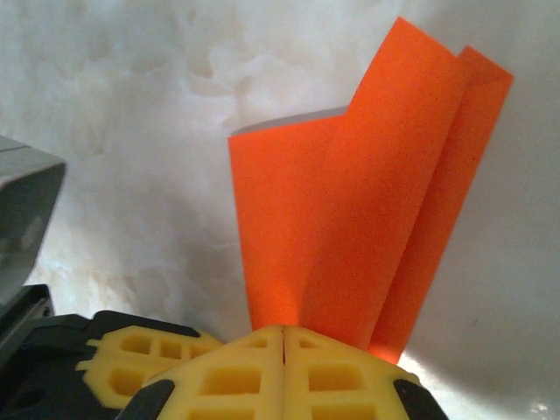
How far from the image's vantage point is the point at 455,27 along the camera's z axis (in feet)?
0.245

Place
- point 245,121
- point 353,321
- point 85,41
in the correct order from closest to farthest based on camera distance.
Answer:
point 353,321, point 245,121, point 85,41

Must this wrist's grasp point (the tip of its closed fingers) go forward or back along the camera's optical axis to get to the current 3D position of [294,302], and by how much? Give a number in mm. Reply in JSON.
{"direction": "forward", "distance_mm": 18}

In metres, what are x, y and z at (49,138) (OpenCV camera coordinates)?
(-0.142, -0.046, 0.209)

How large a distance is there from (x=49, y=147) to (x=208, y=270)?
0.492 feet

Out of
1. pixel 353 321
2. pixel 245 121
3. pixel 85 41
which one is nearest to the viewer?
pixel 353 321

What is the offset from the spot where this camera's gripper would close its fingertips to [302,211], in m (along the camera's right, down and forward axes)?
(0.006, -0.036, 0.011)

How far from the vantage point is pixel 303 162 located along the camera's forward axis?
0.102 m

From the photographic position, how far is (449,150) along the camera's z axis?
0.258ft

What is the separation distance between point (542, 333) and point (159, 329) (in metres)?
0.118

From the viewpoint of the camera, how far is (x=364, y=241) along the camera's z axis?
0.090 metres

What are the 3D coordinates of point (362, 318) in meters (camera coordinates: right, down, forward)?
(0.022, 0.028, 0.093)

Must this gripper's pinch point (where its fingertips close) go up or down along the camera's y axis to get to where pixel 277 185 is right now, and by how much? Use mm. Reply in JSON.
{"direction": "up", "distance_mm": 44}

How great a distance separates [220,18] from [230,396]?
0.111m

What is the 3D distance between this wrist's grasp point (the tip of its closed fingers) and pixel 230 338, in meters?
0.051

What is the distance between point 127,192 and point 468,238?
0.146m

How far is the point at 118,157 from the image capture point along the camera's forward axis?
0.165 metres

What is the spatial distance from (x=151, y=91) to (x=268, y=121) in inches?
2.48

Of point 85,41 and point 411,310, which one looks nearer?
point 411,310

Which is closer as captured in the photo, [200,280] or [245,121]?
[245,121]

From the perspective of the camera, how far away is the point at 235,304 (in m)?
0.132

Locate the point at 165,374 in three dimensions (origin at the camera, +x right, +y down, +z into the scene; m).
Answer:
(-0.022, 0.031, 0.067)

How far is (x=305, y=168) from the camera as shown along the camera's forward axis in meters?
0.101

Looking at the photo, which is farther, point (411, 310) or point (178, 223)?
point (178, 223)

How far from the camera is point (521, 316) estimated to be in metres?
0.076

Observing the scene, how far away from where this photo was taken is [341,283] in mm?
95

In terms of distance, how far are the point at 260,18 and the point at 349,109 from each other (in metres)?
0.045
